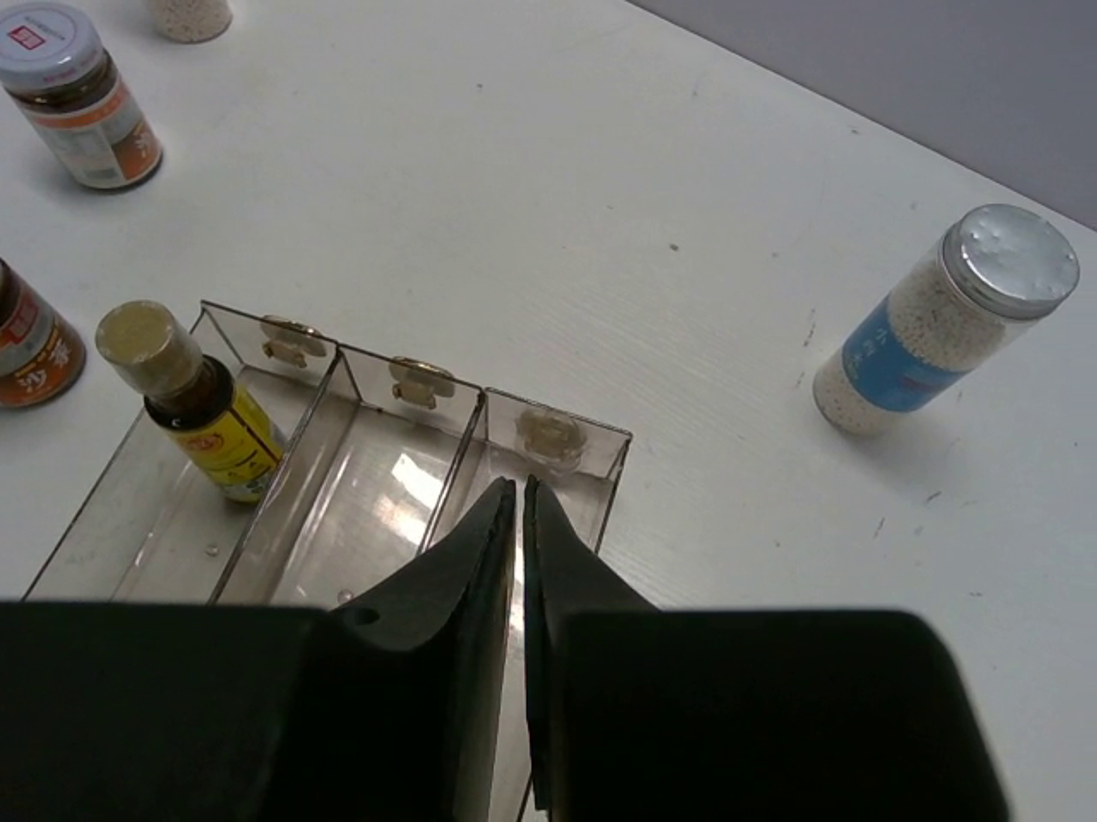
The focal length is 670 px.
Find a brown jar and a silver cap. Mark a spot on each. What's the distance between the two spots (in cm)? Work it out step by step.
Brown jar: at (59, 72), depth ≈ 37.9 cm
Silver cap: at (1007, 257), depth ≈ 30.1 cm
Difference in the image plane ≈ 50.3 cm
Depth difference = 37.9 - 30.1 = 7.8 cm
Total distance = sqrt(difference in the image plane^2 + depth difference^2) = sqrt(50.3^2 + 7.8^2) = 50.9 cm
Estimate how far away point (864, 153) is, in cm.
53.1
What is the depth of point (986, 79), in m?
0.48
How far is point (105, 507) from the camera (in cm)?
32.4
